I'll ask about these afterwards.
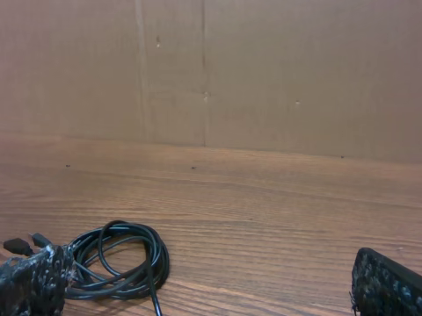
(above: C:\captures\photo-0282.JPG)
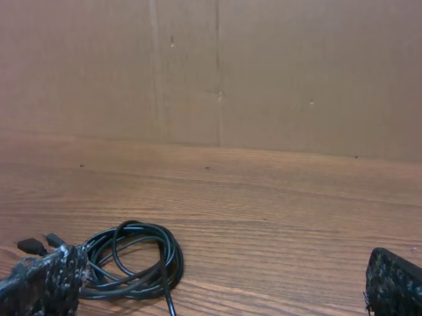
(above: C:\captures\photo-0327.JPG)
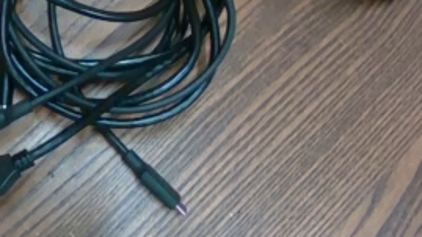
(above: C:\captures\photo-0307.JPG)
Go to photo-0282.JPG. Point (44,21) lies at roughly 0.633 m from the camera.
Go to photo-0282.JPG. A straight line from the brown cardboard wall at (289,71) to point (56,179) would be 0.489 m long.
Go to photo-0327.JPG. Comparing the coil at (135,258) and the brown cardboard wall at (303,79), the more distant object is the brown cardboard wall.
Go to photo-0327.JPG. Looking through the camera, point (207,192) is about 0.481 m away.
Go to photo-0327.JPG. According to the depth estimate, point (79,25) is 0.641 m from the camera.
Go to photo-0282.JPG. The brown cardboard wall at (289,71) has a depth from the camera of 0.557 m.
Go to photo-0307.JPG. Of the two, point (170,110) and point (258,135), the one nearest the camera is point (170,110).
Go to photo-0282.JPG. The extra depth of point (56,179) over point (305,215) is 0.114 m.
